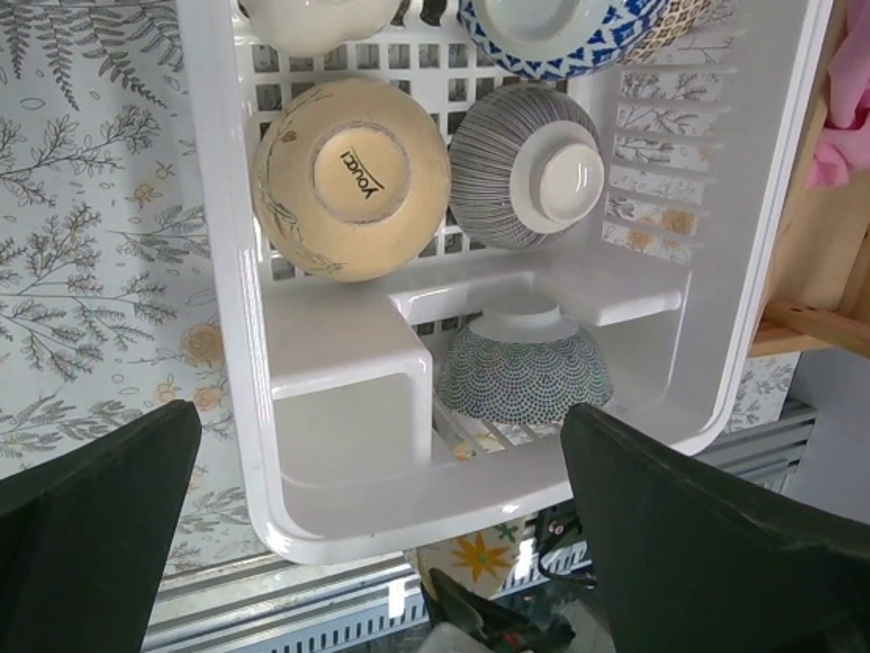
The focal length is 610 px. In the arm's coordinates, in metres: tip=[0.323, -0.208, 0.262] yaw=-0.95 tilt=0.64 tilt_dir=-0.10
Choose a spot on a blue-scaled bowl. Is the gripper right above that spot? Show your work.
Blue-scaled bowl: pixel (551, 11)
Where the gripper would land: (263, 282)
Error right in the picture ≈ 0.157 m
Error up in the picture ≈ 0.101 m
Picture right, in the arm's axes = (cos(yaw), sin(yaw)) = (cos(-0.95), sin(-0.95)) = (0.582, -0.813)
Picture up, in the arm's axes = (-sin(yaw), cos(yaw)) = (0.813, 0.582)
Move = error right × picture right + error up × picture up = 0.157 × (0.582, -0.813) + 0.101 × (0.813, 0.582) = (0.173, -0.069) m
New position = tip + move = (0.323, -0.208) + (0.173, -0.069) = (0.496, -0.277) m
Distance to move = √(0.173² + (-0.069)²) = 0.186 m
Lined up (within 0.02 m)? 0.186 ≥ 0.02, so no
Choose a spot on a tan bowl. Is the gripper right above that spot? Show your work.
Tan bowl: pixel (352, 160)
Where the gripper would land: (263, 282)
Error right in the picture ≈ 0.060 m
Error up in the picture ≈ 0.036 m
Picture right, in the arm's axes = (cos(yaw), sin(yaw)) = (cos(-0.95), sin(-0.95)) = (0.582, -0.813)
Picture up, in the arm's axes = (-sin(yaw), cos(yaw)) = (0.813, 0.582)
Move = error right × picture right + error up × picture up = 0.060 × (0.582, -0.813) + 0.036 × (0.813, 0.582) = (0.064, -0.028) m
New position = tip + move = (0.323, -0.208) + (0.064, -0.028) = (0.387, -0.236) m
Distance to move = √(0.064² + (-0.028)²) = 0.070 m
Lined up (within 0.02 m)? 0.070 ≥ 0.02, so no
